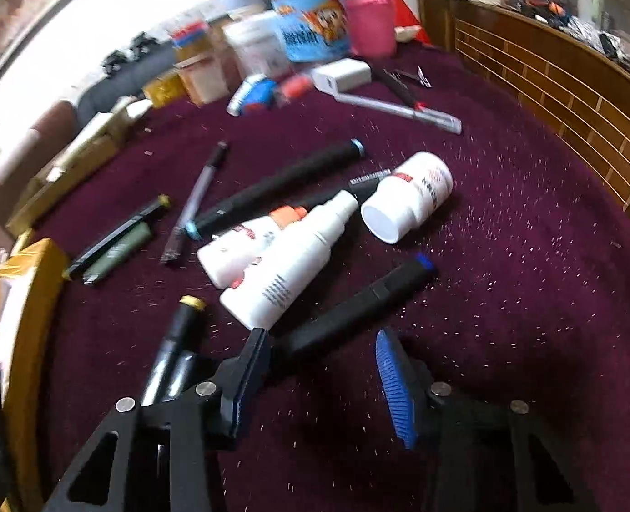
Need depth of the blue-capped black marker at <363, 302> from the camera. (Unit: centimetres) roughly 13.3 centimetres
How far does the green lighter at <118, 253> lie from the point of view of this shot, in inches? roughly 7.7 inches
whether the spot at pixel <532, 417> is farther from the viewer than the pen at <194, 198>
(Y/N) N
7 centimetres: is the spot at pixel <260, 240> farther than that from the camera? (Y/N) Y
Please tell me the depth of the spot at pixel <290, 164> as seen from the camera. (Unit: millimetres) roughly 224 millimetres
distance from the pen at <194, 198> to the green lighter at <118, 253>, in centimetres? roughly 8.3 centimetres
